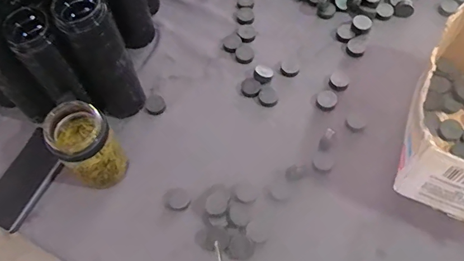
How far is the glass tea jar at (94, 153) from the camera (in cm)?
57.9
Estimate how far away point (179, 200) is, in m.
0.59
